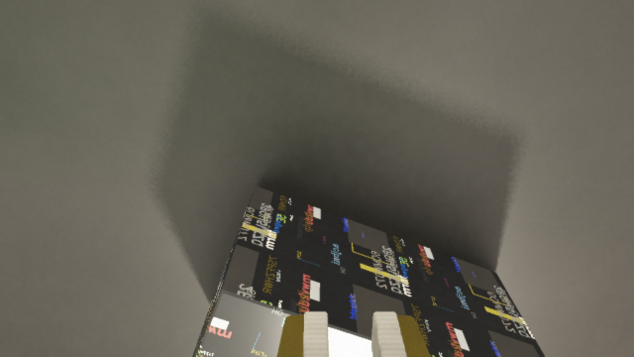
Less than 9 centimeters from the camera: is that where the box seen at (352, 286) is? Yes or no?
No.

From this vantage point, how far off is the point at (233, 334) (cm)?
16.2 centimeters.

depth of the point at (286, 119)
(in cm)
21.8 centimeters.

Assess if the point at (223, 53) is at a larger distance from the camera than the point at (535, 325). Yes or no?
No.

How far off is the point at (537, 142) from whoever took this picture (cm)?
22.1 centimeters.

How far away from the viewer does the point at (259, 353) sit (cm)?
16.5 centimeters.

